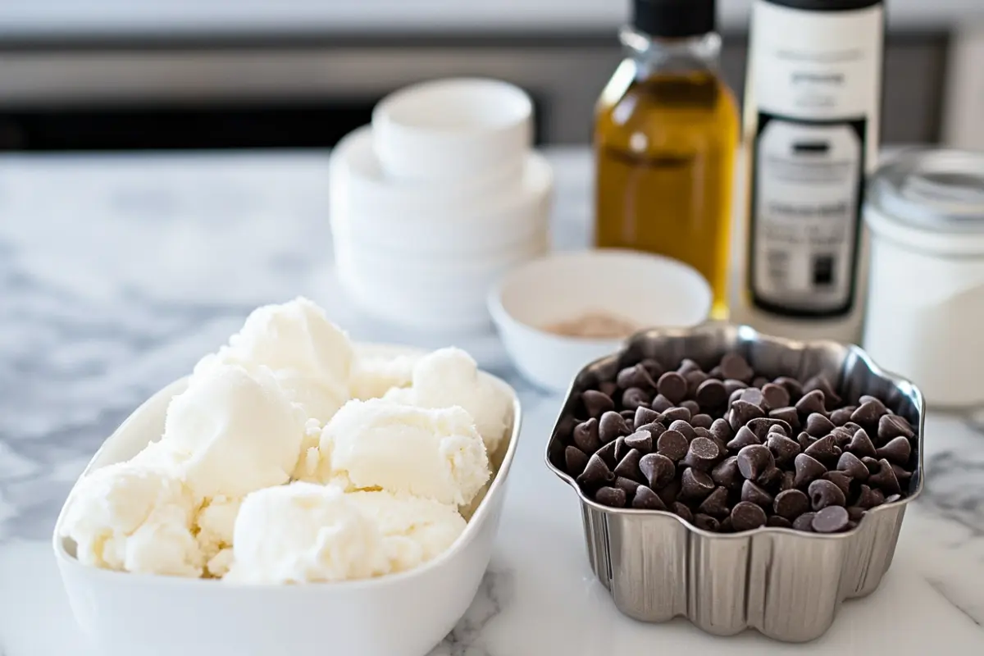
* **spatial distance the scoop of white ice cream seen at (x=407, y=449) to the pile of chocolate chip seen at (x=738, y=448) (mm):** 107
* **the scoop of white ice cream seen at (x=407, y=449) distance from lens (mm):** 552
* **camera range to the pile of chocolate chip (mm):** 568
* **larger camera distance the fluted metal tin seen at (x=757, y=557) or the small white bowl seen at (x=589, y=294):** small white bowl
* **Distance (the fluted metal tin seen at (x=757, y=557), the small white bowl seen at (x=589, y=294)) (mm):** 240
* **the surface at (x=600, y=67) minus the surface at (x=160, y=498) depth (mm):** 503
